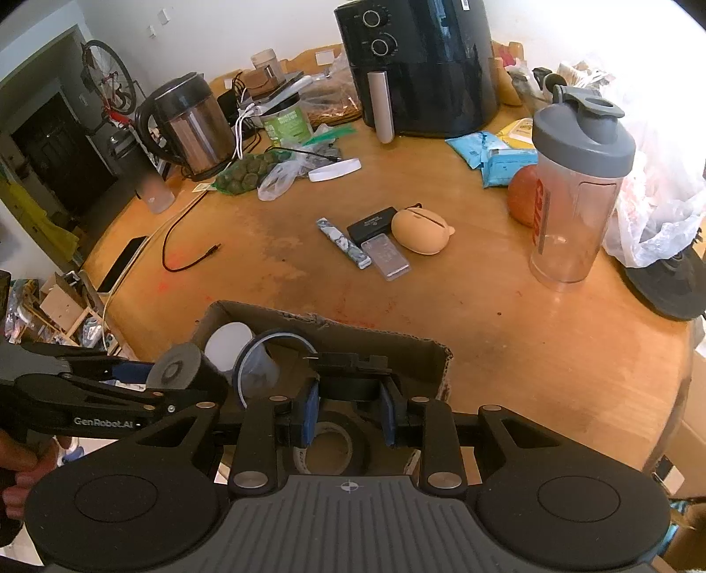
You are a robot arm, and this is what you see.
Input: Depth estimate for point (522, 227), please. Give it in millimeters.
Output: 365 millimeters
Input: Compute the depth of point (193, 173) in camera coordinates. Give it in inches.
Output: 28.4 inches
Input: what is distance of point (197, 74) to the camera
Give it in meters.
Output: 0.577 meters
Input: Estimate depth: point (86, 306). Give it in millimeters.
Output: 1397 millimeters
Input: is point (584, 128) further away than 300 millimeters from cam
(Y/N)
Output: N
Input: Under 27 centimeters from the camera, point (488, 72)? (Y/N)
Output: N
